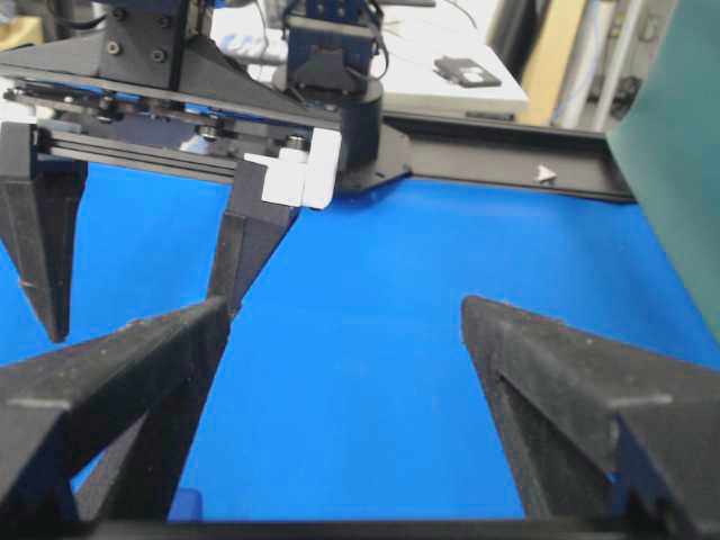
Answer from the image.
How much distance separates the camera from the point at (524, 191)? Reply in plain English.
The point at (524, 191) lies at roughly 803mm from the camera.
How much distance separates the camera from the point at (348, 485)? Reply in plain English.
The point at (348, 485) lies at roughly 470mm from the camera.
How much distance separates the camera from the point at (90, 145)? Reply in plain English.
The point at (90, 145) lies at roughly 276mm from the camera.
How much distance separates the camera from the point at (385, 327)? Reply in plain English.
The point at (385, 327) lies at roughly 600mm from the camera.
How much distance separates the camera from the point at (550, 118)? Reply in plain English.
The point at (550, 118) lies at roughly 2580mm from the camera.
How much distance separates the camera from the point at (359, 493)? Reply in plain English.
The point at (359, 493) lies at roughly 466mm from the camera.
